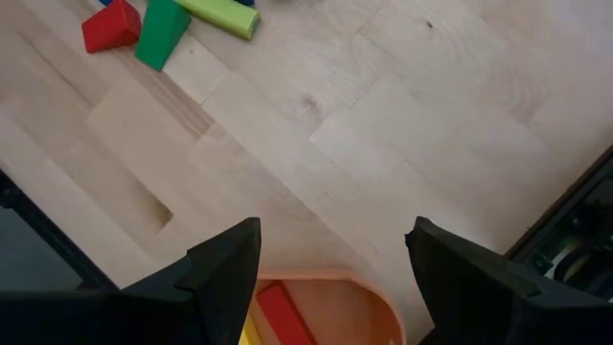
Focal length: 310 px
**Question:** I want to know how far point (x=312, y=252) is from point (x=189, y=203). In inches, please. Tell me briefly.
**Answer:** The distance of point (x=312, y=252) from point (x=189, y=203) is about 5.0 inches.

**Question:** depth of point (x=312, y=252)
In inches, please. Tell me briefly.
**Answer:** The camera sees point (x=312, y=252) at a depth of 11.5 inches.

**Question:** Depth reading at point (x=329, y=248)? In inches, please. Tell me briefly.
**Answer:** The depth of point (x=329, y=248) is 11.4 inches.

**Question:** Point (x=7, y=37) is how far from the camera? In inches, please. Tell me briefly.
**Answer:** Point (x=7, y=37) lies at roughly 12.2 inches from the camera.

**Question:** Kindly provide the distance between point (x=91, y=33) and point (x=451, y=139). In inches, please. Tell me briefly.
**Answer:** The estimated distance from point (x=451, y=139) to point (x=91, y=33) is 14.0 inches.

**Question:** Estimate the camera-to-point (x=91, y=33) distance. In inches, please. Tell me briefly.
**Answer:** Point (x=91, y=33) is at a depth of 11.6 inches.

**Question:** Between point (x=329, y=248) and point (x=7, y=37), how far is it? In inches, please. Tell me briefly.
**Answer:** From point (x=7, y=37) to point (x=329, y=248) it is 15.1 inches.

